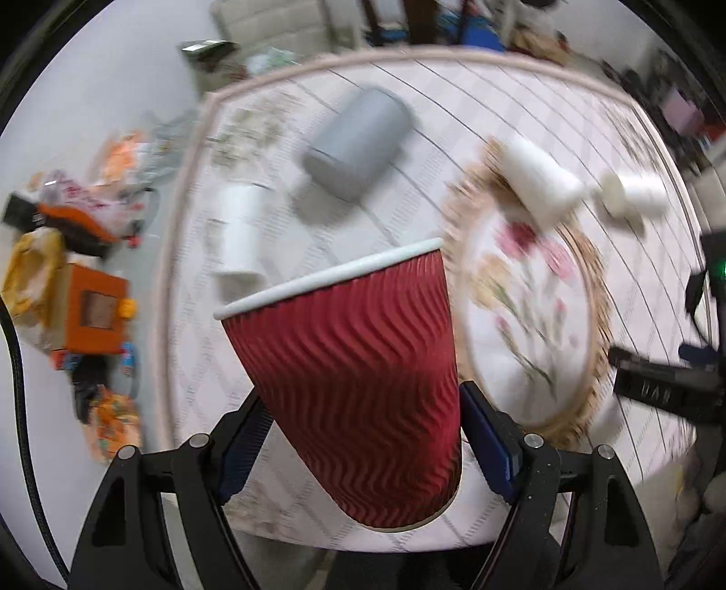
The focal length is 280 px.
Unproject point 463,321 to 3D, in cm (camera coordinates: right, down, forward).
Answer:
(9.1, 1.2, 24.6)

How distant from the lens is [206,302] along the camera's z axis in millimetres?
286

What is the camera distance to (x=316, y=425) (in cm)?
7.4

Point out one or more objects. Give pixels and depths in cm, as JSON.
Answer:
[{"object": "tablecloth", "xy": [469, 113], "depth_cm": 27.9}, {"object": "red cup", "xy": [353, 376], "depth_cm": 6.8}]

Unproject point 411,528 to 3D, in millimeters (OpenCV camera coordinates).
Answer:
(19, 89, 86)

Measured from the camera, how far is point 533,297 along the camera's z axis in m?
0.24

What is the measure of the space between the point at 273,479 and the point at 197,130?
53.0cm

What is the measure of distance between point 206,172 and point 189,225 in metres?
0.09

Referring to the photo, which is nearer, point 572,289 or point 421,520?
point 421,520

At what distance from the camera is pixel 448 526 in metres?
0.21

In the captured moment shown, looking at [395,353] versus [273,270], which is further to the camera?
[273,270]

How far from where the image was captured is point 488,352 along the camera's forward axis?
238mm

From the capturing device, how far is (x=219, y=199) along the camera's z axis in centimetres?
22.7

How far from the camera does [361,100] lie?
0.684 ft

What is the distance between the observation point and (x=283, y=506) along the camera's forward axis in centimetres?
23.8

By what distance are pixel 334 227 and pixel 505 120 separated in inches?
10.74

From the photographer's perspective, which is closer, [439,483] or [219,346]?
[439,483]

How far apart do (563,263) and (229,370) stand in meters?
0.37
